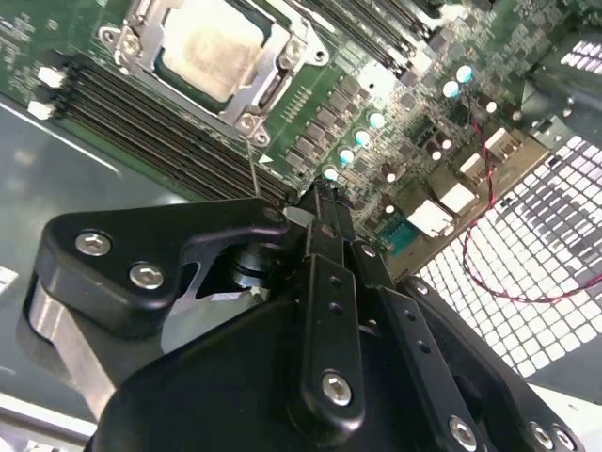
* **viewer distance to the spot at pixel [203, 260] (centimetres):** 9.2
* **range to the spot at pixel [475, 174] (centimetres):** 21.2
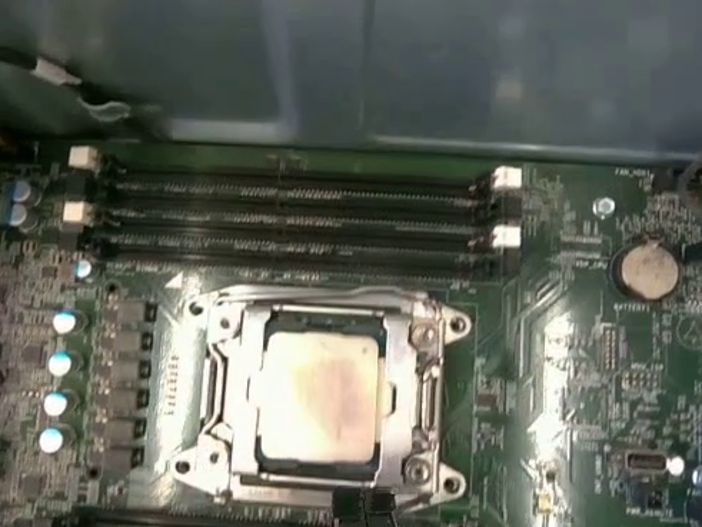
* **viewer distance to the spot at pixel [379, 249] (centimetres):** 20.7
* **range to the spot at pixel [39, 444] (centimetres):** 19.2
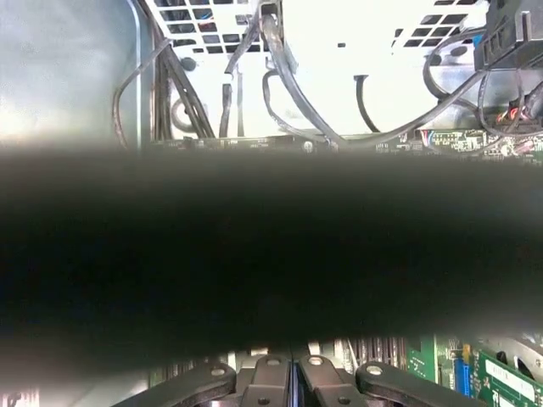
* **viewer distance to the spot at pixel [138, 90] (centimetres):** 22.3
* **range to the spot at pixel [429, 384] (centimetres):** 10.8
